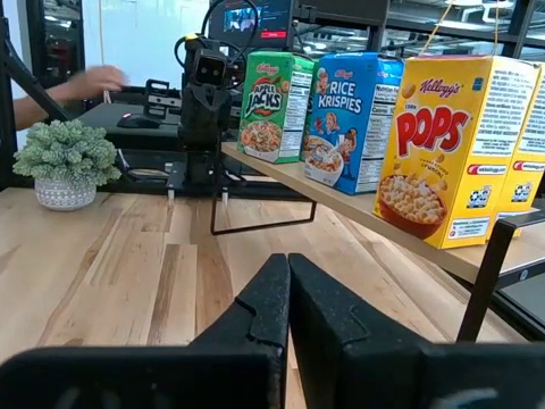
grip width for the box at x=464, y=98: 7.8cm
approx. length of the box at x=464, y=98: 11.9cm
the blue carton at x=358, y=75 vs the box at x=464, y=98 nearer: The box
